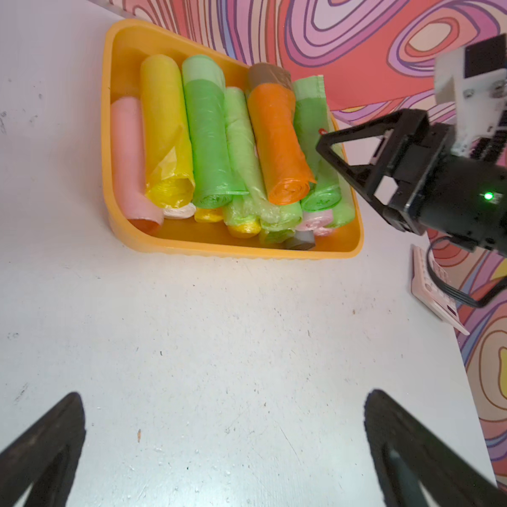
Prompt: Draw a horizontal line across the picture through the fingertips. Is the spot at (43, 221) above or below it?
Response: In the picture, the spot at (43, 221) is above the fingertips.

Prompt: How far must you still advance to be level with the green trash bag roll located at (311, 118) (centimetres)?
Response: Close to 29.6 centimetres.

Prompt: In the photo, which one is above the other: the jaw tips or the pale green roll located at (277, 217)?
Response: The pale green roll located at (277, 217) appears above the jaw tips in the photo.

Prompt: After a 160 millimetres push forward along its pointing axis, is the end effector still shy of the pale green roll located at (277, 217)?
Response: yep

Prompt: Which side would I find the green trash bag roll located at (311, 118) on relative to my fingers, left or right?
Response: I'd say right.

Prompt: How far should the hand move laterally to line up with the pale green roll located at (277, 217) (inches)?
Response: For the pale green roll located at (277, 217): 2.3 inches to the right.

